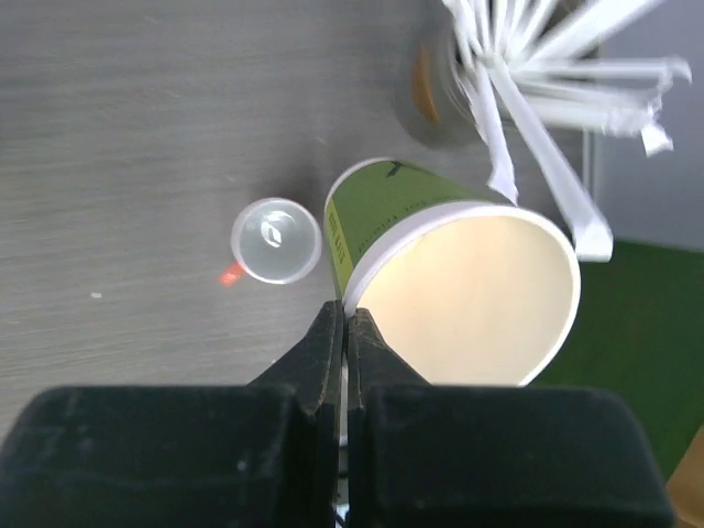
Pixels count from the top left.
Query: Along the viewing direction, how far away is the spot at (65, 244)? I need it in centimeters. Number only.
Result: 41.1
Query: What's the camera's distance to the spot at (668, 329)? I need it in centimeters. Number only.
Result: 25.7
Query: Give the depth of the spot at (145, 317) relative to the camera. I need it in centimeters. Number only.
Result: 43.2
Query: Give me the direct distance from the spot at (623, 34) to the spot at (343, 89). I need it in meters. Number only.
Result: 0.300
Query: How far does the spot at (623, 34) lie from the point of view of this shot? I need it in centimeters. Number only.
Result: 44.6
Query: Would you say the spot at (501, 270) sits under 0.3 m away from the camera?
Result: yes
